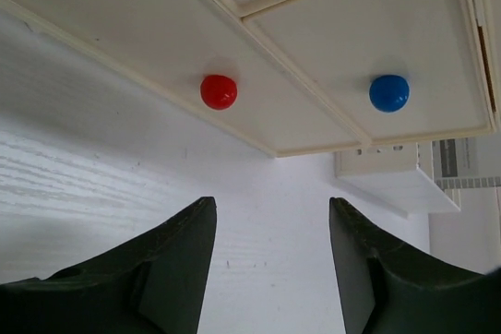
If a robot correctly reported which side of the red knob at 218,91 the blue knob at 389,93 is on, what did it report, right or left?
Right
Suppose a robot must pull the blue knob at 389,93, not push it, so it lines up with the image centre. Which side of the blue knob at 389,93 should the gripper hold, right or left?
Left
